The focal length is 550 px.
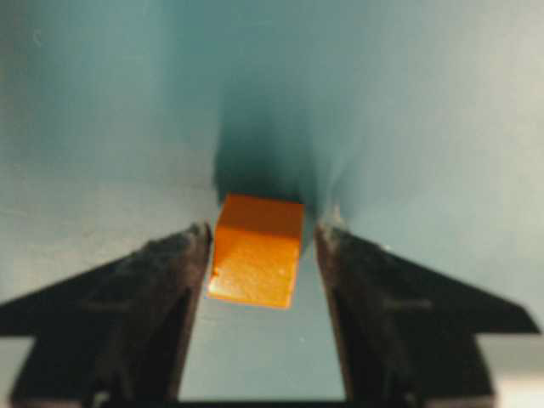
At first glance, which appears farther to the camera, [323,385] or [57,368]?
[323,385]

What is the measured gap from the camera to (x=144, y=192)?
0.176 metres

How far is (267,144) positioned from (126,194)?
0.048 m

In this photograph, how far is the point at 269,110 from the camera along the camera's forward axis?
0.164m

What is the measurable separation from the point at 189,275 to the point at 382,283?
48 millimetres

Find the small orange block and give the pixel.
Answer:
(255, 256)

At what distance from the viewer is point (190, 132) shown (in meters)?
0.167

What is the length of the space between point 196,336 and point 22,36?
0.112m

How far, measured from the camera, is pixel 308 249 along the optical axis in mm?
181

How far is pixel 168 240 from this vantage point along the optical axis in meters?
0.129

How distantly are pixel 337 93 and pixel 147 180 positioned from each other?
65mm

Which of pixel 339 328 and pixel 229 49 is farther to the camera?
pixel 229 49

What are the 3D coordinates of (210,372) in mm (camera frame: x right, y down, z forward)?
(-21, 59, 204)

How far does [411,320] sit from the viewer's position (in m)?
0.084

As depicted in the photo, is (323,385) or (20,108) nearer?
(20,108)

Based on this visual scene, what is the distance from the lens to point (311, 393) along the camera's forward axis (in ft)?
0.672

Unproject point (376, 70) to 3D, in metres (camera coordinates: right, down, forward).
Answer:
(0.030, -0.040, 0.156)

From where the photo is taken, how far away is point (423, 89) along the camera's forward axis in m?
0.156
